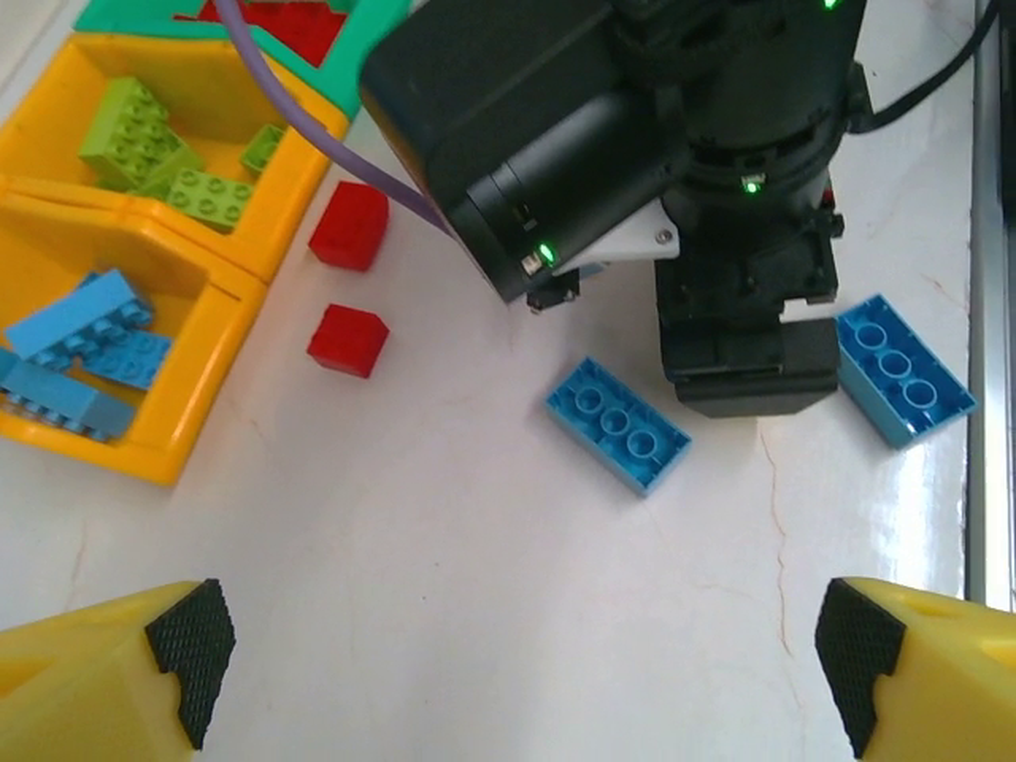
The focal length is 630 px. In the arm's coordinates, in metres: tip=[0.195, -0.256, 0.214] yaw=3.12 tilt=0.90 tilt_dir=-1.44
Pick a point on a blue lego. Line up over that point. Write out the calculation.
Blue lego: pixel (618, 426)
Spot straight below the gripper: (606, 650)
Offset right in the image ≈ 0.013 m
Offset up in the image ≈ 0.097 m
Image right, in the arm's axes = (cos(yaw), sin(yaw)) = (cos(3.12), sin(3.12)) = (-1.000, 0.022)
Image up, in the arm's axes = (-sin(yaw), cos(yaw)) = (-0.022, -1.000)
Move = offset right · image right + offset up · image up = 0.013 · (-1.000, 0.022) + 0.097 · (-0.022, -1.000) = (-0.015, -0.097) m
New position = tip + move = (0.195, -0.256) + (-0.015, -0.097) = (0.180, -0.353) m
Length of the move = √((-0.015)² + (-0.097)²) = 0.098 m
Already lined up (within 0.02 m)? 0.098 ≥ 0.02, so no
